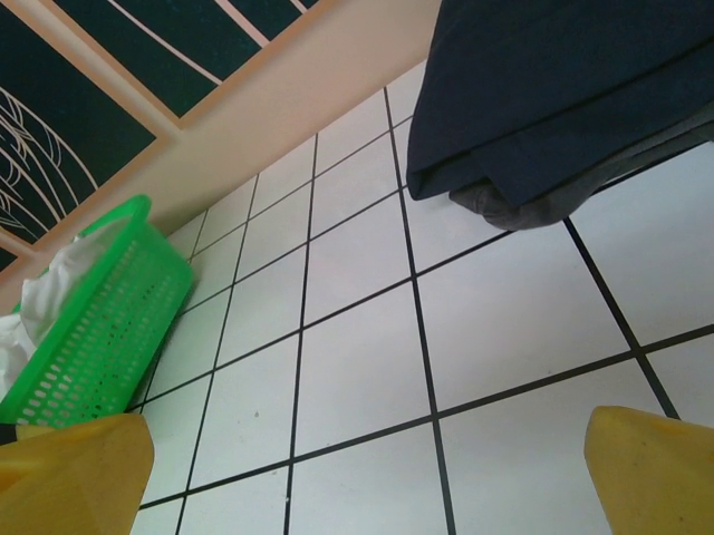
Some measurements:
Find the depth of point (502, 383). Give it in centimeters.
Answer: About 21.8 cm from the camera.
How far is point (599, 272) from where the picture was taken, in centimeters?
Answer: Around 22.0 cm.
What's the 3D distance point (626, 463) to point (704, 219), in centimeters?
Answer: Around 17.8 cm.
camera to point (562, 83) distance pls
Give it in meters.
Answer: 0.216 m.
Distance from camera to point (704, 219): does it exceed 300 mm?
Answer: No
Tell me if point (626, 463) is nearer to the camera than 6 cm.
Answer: No
